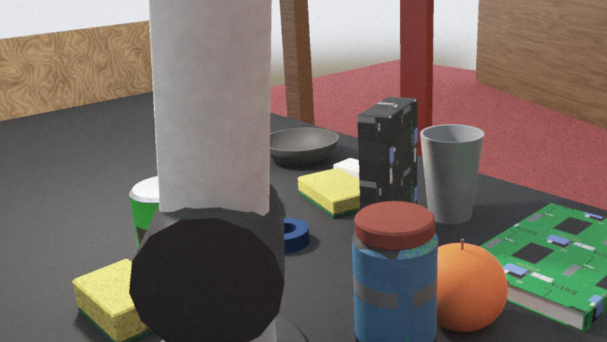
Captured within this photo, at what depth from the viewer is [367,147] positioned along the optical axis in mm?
676

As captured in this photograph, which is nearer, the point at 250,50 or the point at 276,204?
the point at 250,50

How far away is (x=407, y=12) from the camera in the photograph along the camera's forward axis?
2.79 meters

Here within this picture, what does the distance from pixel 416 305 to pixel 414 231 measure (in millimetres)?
62

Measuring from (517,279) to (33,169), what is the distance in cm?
84.0

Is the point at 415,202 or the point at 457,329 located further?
the point at 415,202

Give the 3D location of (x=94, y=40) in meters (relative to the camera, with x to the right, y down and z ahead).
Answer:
(-0.515, -0.321, 1.517)

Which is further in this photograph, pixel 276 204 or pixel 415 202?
pixel 415 202

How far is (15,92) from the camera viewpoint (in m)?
1.43

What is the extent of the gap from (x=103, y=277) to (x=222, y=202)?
27.7 centimetres

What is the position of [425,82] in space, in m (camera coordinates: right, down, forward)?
(0.560, -0.407, 2.811)

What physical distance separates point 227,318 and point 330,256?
307 millimetres

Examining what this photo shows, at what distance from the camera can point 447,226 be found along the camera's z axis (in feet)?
2.54

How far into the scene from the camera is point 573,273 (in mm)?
610

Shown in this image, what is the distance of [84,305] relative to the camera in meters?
0.61

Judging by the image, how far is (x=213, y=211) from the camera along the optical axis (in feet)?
1.32

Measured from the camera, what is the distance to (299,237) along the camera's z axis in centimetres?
73.0
